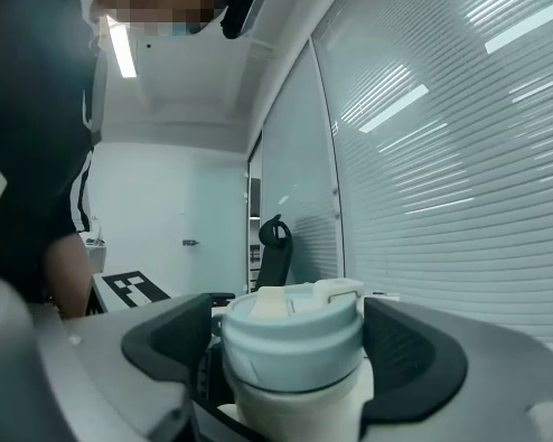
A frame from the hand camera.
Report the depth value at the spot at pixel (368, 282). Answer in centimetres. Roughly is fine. 50 cm.
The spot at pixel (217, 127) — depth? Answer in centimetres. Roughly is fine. Roughly 254 cm.
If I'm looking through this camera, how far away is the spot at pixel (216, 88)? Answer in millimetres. 2242 mm.
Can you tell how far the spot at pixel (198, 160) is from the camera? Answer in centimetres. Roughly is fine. About 236 cm.
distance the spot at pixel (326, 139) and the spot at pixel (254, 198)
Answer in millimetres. That's roughly 1915 mm.
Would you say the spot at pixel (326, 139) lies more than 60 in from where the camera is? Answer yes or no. No
